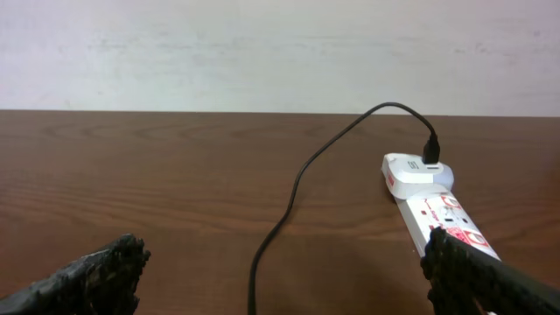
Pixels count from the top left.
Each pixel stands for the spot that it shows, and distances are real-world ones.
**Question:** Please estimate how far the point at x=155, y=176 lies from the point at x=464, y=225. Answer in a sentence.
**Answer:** The distance separating the point at x=155, y=176 and the point at x=464, y=225 is roughly 0.404 m.

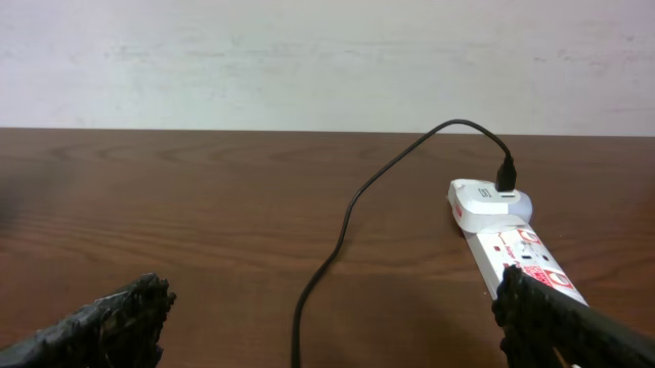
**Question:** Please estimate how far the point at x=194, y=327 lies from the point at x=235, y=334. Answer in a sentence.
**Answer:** The distance separating the point at x=194, y=327 and the point at x=235, y=334 is roughly 0.037 m.

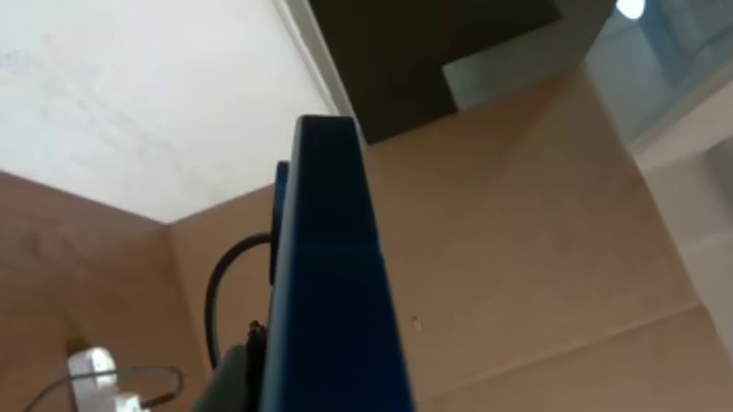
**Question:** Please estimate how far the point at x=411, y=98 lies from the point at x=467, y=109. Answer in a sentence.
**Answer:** The distance separating the point at x=411, y=98 and the point at x=467, y=109 is roughly 0.095 m.

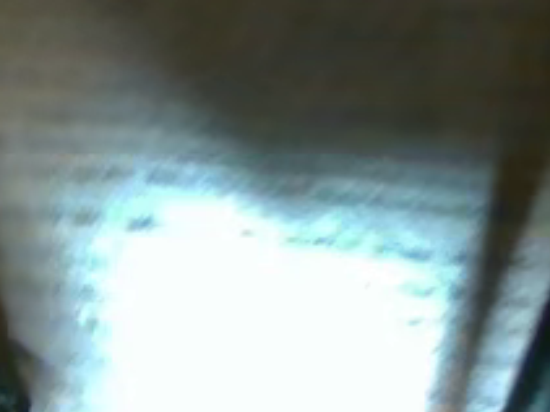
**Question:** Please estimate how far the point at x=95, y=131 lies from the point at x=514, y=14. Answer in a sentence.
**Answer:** The distance separating the point at x=95, y=131 and the point at x=514, y=14 is roughly 0.041 m.

